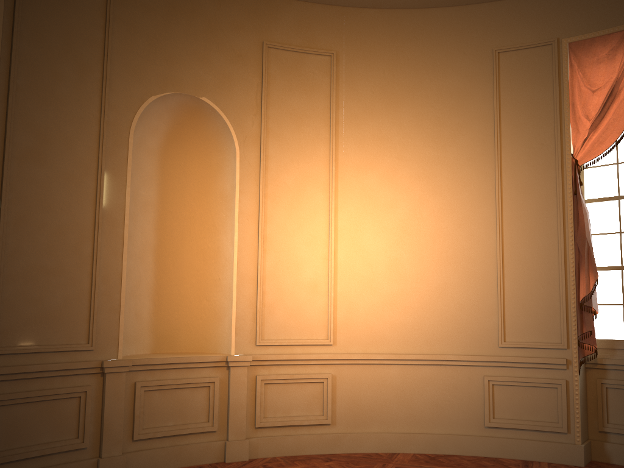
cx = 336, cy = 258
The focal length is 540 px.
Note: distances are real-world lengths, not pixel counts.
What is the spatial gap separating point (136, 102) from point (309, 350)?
8.49 ft

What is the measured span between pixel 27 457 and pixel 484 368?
12.1ft

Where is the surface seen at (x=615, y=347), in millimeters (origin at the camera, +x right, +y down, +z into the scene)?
(2411, 769, 4684)

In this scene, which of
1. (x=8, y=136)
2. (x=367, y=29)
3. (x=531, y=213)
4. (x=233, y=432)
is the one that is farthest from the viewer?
(x=367, y=29)

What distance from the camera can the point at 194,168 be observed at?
16.7 feet

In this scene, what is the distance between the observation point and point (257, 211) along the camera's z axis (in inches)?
193

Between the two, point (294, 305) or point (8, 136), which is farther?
point (294, 305)

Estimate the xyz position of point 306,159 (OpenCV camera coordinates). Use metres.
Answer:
(-0.29, -0.93, 5.10)

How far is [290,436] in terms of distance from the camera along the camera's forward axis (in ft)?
15.7

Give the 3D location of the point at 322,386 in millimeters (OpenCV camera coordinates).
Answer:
(-130, 1165, 4929)

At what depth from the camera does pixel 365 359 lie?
4.98 meters

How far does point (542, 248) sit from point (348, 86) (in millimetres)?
2372

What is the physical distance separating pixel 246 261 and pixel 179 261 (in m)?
0.66

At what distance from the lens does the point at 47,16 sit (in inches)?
156

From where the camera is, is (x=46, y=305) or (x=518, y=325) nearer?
(x=46, y=305)

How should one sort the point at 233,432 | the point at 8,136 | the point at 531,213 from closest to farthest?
the point at 8,136 → the point at 233,432 → the point at 531,213

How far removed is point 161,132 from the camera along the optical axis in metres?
4.92

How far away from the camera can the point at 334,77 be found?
5.21 metres

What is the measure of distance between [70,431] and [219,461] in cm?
121

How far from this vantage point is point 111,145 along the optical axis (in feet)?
14.0

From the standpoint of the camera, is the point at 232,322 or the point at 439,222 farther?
the point at 439,222

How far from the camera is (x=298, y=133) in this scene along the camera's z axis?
5097 millimetres

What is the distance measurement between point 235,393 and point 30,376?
1.58 m
